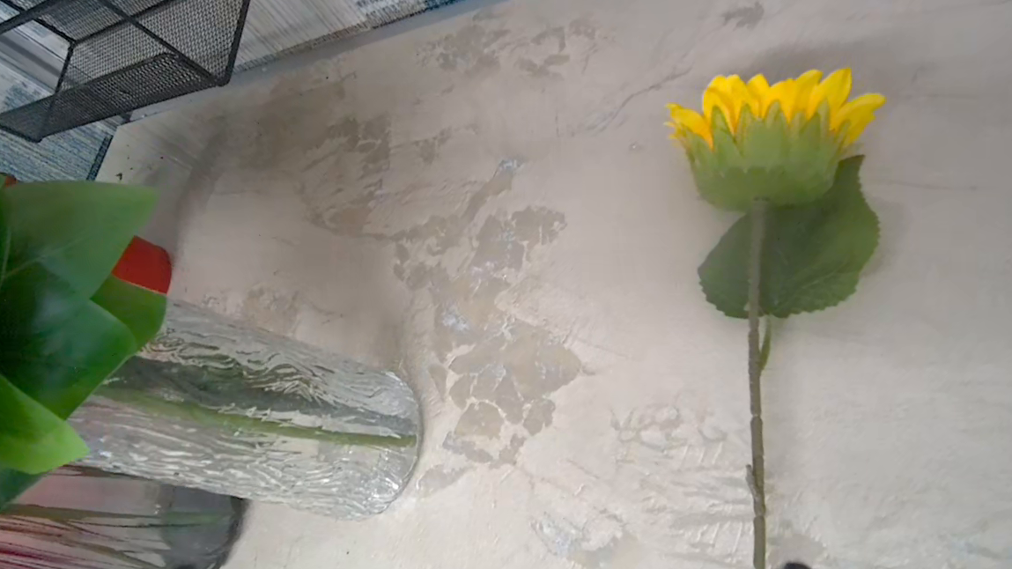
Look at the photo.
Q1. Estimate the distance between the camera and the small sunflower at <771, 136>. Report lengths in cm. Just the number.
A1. 25.2

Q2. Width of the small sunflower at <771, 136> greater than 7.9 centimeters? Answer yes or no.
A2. No

